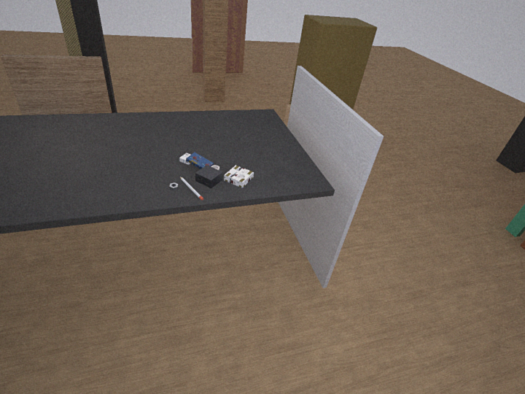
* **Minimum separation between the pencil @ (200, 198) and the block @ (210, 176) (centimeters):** 3.1 cm
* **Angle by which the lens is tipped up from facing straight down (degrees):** 52 deg
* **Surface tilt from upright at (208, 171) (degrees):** 90 deg
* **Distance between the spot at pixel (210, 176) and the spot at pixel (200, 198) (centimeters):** 9.5 cm
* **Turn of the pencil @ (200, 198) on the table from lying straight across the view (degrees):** 50 deg
